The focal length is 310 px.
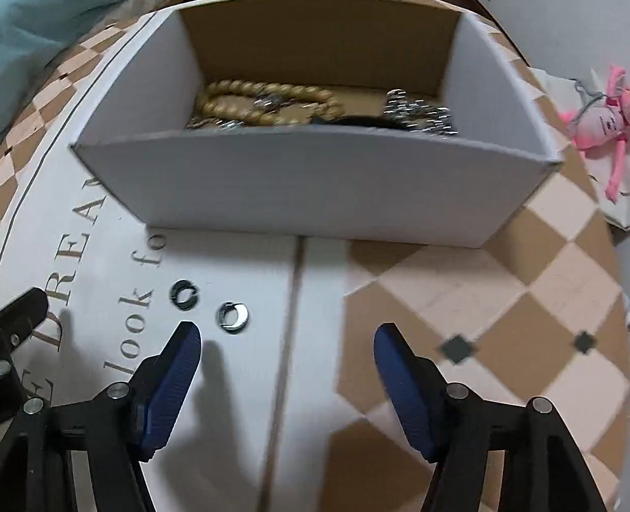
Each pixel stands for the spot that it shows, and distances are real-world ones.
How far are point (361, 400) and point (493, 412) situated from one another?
0.200ft

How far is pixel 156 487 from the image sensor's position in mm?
101

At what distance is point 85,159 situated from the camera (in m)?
0.095

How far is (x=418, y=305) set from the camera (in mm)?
135

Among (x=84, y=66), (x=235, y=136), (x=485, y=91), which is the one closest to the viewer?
(x=235, y=136)

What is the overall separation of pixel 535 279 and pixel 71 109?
38.1cm

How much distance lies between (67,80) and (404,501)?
45.6 centimetres

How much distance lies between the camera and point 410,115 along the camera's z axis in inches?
6.92

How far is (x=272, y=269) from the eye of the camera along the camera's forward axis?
0.143 m

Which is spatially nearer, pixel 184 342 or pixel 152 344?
pixel 184 342

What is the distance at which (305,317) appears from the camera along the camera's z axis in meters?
0.134

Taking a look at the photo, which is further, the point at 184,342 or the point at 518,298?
the point at 518,298

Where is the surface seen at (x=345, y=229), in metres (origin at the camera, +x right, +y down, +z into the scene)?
(0.014, -0.012, 0.138)

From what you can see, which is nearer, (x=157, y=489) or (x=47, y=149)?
(x=157, y=489)

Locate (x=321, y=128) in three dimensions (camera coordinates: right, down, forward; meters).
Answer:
(0.002, -0.035, 0.083)

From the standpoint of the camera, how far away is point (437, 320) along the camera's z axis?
132mm

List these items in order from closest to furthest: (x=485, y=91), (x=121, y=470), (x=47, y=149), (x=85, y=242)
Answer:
1. (x=121, y=470)
2. (x=485, y=91)
3. (x=85, y=242)
4. (x=47, y=149)

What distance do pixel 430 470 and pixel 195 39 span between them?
26.6cm

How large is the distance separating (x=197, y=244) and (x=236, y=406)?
8.0 centimetres

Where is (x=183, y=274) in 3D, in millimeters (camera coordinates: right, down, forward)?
(-63, 9, 142)

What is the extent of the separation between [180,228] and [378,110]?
137mm

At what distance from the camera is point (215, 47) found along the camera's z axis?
162 millimetres

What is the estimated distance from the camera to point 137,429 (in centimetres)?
6.0
